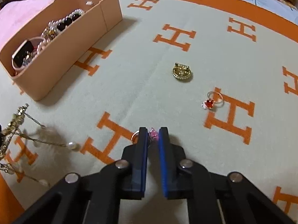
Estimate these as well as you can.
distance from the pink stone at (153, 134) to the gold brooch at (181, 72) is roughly 7 cm
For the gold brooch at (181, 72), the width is 2 cm.
